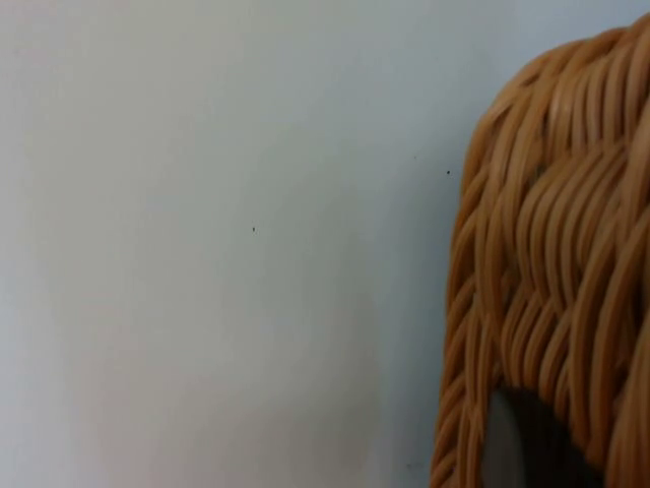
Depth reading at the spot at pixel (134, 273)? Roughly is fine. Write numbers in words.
Nineteen centimetres

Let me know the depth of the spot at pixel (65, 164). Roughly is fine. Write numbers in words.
Seventeen centimetres

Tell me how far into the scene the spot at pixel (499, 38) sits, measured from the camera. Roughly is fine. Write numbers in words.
Twenty-seven centimetres

